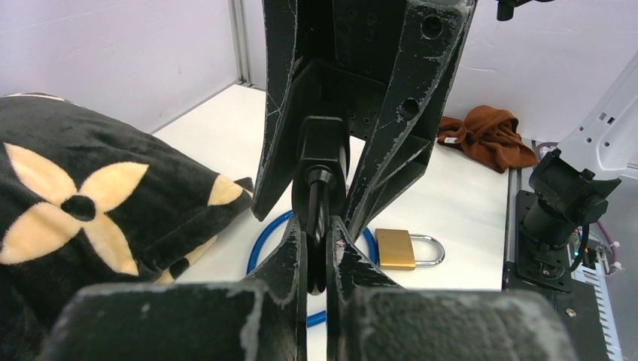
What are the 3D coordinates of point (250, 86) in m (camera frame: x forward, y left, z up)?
(0.946, 0.213, 0.278)

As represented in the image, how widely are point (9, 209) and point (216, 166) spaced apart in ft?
1.106

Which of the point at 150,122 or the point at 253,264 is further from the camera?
the point at 150,122

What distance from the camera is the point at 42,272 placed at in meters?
0.297

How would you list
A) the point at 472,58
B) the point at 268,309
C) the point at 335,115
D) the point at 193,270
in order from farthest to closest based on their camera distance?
the point at 472,58 > the point at 193,270 > the point at 335,115 > the point at 268,309

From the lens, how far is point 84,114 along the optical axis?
0.413 meters

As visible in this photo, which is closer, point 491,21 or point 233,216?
point 233,216

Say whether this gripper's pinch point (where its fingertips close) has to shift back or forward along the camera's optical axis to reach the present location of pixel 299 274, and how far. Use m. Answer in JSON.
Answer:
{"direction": "back", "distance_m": 0.065}

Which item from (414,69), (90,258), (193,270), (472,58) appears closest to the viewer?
(414,69)

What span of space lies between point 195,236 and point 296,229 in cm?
33.8

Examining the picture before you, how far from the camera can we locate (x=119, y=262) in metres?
0.350

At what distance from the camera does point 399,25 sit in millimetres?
140

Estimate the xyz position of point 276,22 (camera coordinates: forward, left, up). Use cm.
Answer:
(14.7, 2.2, 7.2)

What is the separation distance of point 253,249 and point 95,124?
0.844ft

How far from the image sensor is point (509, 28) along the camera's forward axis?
623 mm

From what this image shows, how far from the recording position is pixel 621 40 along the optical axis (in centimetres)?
56.8

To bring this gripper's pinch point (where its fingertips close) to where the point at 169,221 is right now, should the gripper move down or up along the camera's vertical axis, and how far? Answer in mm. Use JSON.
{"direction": "down", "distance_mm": 30}

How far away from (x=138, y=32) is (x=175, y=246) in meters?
0.469

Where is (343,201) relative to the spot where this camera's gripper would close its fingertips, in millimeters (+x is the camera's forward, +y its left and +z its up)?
(1, -11, 10)

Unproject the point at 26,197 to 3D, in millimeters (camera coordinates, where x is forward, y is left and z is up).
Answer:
(305, 282, -15)

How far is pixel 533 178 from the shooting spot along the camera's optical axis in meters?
0.464

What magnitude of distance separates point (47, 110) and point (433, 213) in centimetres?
56.2

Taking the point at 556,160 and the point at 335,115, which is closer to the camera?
the point at 335,115

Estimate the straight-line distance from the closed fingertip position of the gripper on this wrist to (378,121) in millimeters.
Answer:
53

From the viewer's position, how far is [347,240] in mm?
111

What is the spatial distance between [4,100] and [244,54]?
1.951 ft

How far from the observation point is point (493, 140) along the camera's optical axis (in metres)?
0.673
